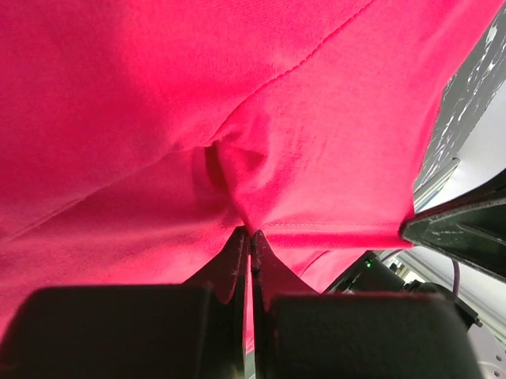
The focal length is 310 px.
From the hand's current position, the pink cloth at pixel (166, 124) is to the left.
